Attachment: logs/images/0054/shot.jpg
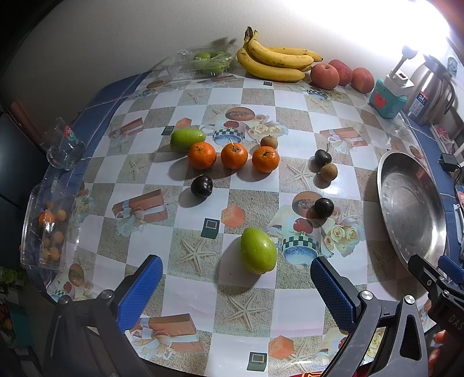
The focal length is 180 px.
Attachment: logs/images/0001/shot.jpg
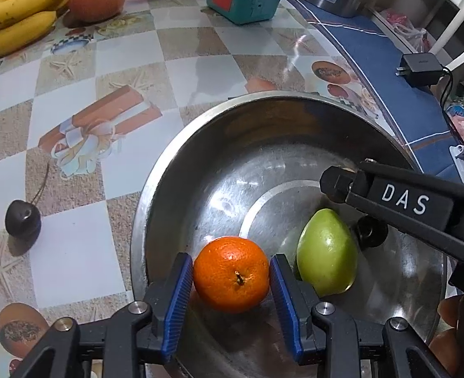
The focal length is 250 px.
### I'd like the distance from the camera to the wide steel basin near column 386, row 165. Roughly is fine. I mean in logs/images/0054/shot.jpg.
221 millimeters.

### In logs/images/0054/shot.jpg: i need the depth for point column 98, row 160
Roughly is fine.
284 millimeters.

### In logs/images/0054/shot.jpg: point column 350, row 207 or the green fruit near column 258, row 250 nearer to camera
The green fruit near column 258, row 250.

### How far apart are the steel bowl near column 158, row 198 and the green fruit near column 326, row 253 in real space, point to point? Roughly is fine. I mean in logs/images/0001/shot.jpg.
99 millimeters.

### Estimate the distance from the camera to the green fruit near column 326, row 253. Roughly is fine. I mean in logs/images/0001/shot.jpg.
134 millimeters.

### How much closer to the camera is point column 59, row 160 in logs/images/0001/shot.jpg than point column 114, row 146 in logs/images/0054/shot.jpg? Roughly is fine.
135 millimeters.

